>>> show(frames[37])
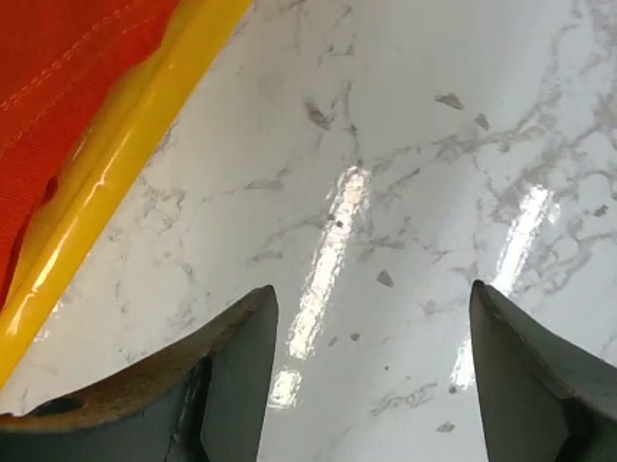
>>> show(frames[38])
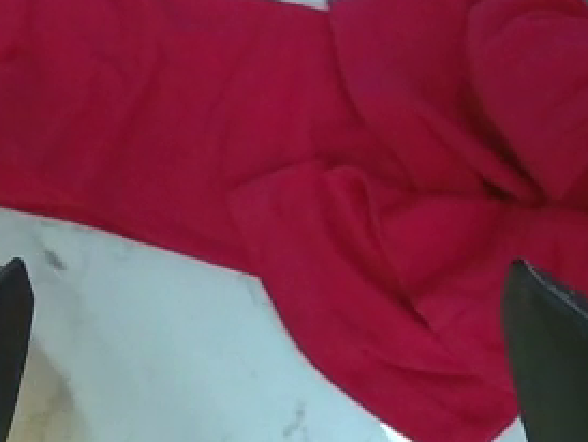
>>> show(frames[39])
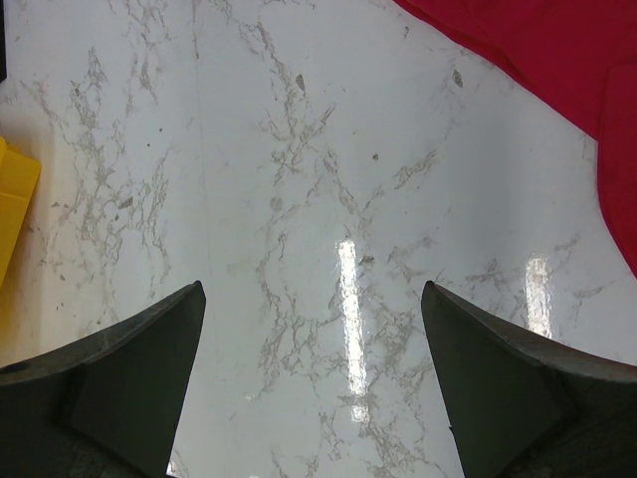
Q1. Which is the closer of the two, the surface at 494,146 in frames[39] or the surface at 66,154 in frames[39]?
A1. When the surface at 494,146 in frames[39] and the surface at 66,154 in frames[39] are compared by distance to the camera, the closer is the surface at 494,146 in frames[39].

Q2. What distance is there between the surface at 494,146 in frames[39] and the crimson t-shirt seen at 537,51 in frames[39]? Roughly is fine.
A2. Between the surface at 494,146 in frames[39] and the crimson t-shirt seen at 537,51 in frames[39], the distance is 0.06 m.

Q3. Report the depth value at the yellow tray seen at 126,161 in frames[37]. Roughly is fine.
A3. The distance between the camera and the yellow tray seen at 126,161 in frames[37] comes out to 0.18 m.

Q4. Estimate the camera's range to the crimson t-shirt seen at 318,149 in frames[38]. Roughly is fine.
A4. The crimson t-shirt seen at 318,149 in frames[38] is at a depth of 0.40 m.

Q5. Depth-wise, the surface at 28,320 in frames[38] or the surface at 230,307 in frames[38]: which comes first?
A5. Looking at the surface at 28,320 in frames[38] and the surface at 230,307 in frames[38], what sits nearer the lens is the surface at 28,320 in frames[38].

